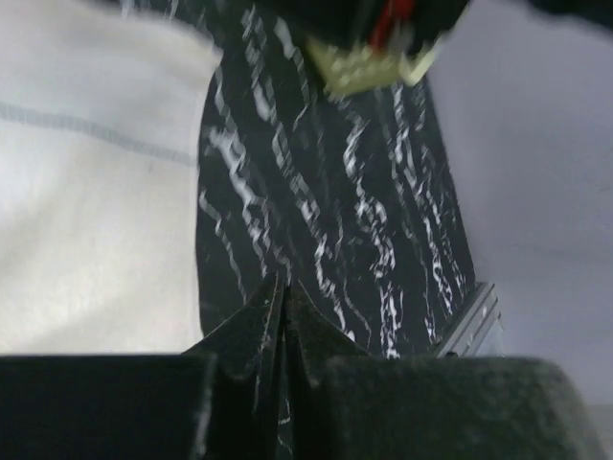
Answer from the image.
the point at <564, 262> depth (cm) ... 62.9
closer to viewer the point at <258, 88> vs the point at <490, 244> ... point at <258, 88>
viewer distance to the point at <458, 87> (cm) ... 62.1
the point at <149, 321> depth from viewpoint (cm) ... 24.3
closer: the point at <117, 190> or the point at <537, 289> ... point at <117, 190>
